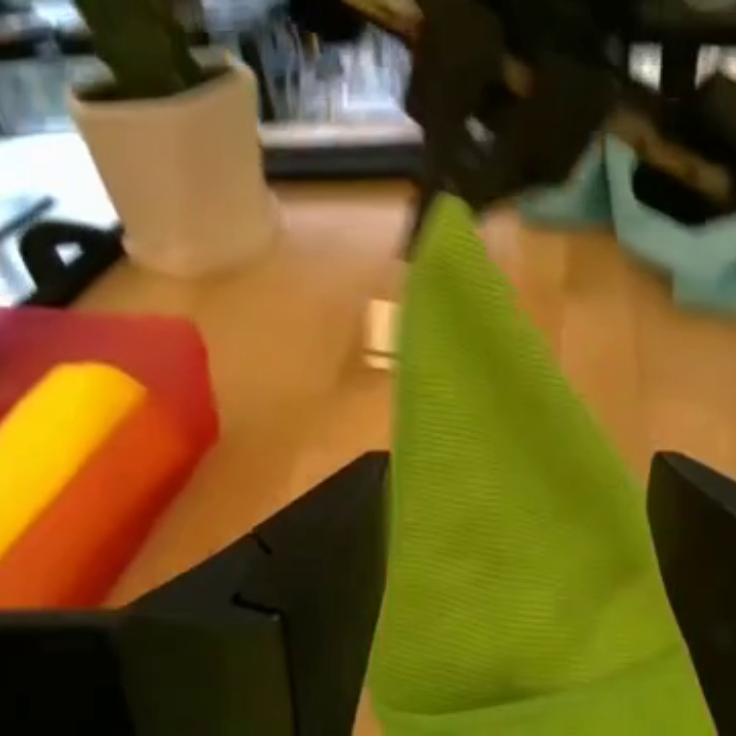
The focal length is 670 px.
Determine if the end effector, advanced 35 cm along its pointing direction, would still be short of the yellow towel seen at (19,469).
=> No
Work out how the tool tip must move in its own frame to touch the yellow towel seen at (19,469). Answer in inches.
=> 8.2 in left, 3.4 in down, 6.6 in forward
